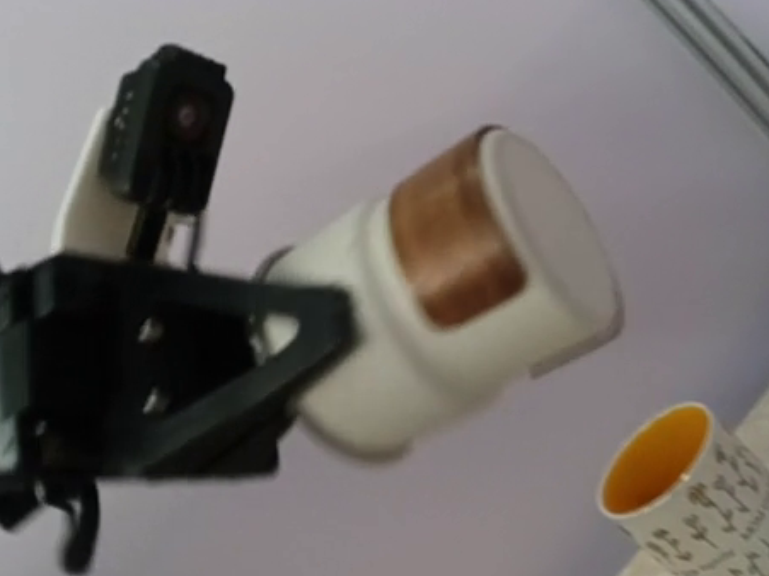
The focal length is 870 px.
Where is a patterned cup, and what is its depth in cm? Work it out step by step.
Pixel: (684, 486)
Endpoints: (666, 566), (764, 468)
Span in pixels = √((764 − 666)² + (566 − 468)²) = 139 px
Physical span ≈ 8.0 cm
Depth = focal length × physical span ÷ span in pixels = 870 × 8.0 ÷ 139 = 50.1 cm
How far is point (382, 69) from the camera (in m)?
0.64
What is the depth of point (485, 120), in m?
0.66
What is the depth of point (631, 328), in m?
0.71
